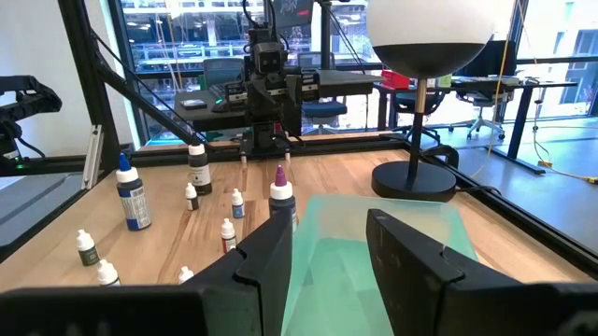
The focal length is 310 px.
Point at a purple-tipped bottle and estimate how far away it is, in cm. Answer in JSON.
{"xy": [281, 201], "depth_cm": 37.0}
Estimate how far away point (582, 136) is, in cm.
347.1
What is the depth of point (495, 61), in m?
2.89
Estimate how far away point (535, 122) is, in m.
3.37
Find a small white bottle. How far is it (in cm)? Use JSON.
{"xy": [110, 275], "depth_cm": 32.7}
